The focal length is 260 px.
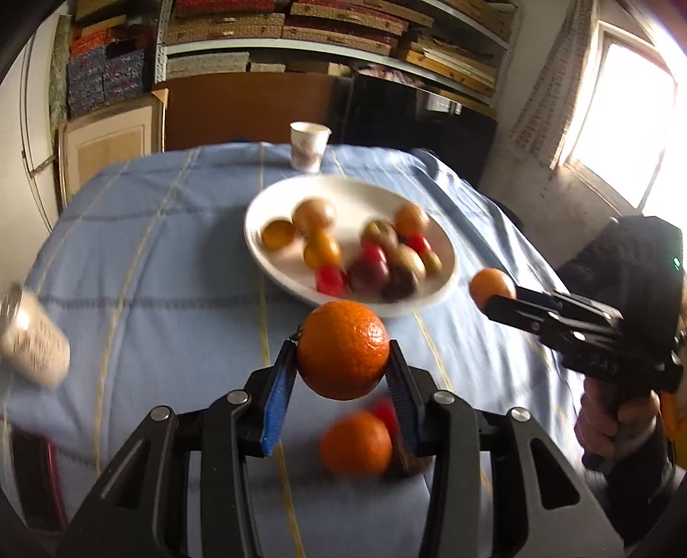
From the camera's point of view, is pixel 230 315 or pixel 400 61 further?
pixel 400 61

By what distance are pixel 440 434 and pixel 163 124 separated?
1.344 m

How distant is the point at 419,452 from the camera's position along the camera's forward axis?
2.63 inches

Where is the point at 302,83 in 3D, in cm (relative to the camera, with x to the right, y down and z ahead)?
(-17.2, -92.8, 96.4)

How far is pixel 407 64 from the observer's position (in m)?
0.999

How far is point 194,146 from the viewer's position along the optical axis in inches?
39.15

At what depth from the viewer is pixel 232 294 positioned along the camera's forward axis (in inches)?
9.65

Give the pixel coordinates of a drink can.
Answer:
(31, 339)

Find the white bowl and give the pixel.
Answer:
[275,261]

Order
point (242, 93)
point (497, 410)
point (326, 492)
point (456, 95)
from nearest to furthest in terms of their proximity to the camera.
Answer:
point (326, 492), point (497, 410), point (242, 93), point (456, 95)

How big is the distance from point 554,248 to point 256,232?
5.189 feet

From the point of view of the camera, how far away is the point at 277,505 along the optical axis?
0.425ft

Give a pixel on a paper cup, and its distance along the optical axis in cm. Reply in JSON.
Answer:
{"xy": [308, 147], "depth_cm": 42.5}

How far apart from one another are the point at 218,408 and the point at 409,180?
0.573 meters

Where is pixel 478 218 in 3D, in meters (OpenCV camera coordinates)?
(0.284, -0.133, 0.477)

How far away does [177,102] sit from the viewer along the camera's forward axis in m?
0.820

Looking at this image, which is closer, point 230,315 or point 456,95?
point 230,315

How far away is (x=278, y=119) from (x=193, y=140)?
415 millimetres

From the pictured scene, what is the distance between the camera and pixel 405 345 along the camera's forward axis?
245 millimetres

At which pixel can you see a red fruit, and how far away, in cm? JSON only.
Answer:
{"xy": [386, 413], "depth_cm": 17.4}

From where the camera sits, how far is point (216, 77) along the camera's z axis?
819 millimetres
